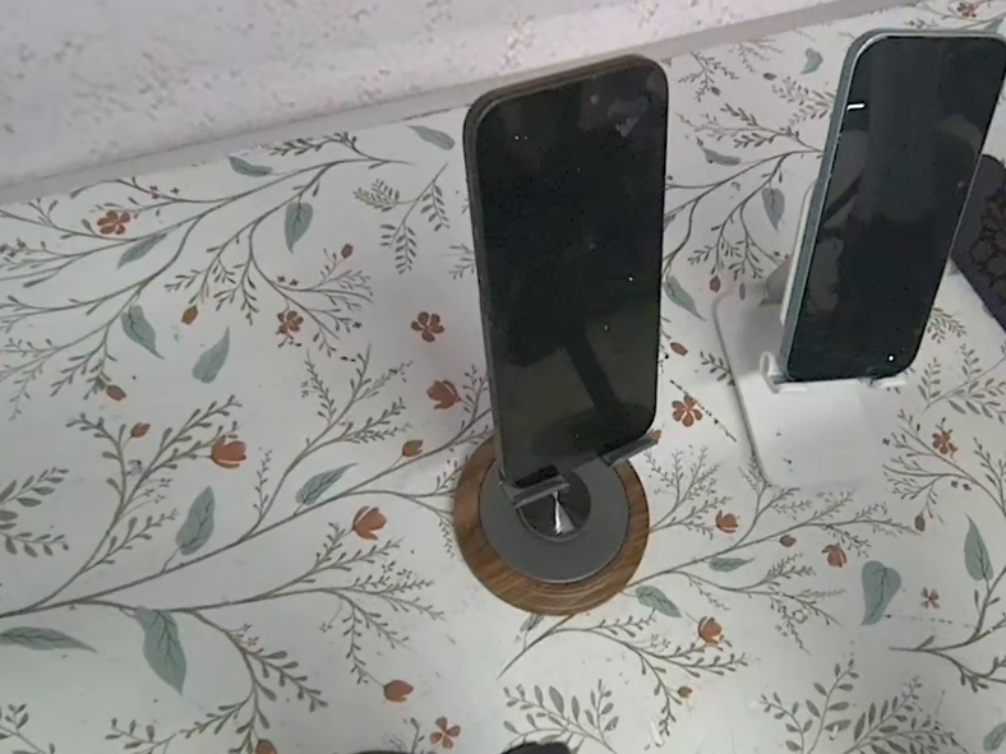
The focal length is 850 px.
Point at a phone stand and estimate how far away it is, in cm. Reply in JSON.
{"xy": [553, 542], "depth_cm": 39.5}
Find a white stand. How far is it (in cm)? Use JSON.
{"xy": [817, 426], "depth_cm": 44.9}
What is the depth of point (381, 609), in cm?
38.2
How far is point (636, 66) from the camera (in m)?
0.27
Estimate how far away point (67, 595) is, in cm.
36.7
